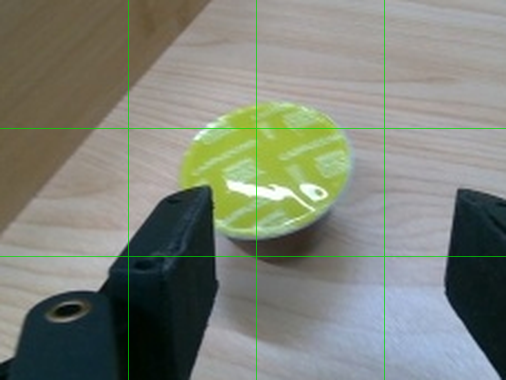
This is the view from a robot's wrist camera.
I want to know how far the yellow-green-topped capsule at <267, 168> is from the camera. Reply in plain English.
The camera is 0.146 m from the yellow-green-topped capsule at <267, 168>.
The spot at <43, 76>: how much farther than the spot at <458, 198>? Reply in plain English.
The spot at <43, 76> sits 0.101 m further back.
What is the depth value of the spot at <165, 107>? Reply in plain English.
Roughly 0.229 m.
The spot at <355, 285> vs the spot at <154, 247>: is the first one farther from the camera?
Yes
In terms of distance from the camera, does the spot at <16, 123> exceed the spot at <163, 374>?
Yes
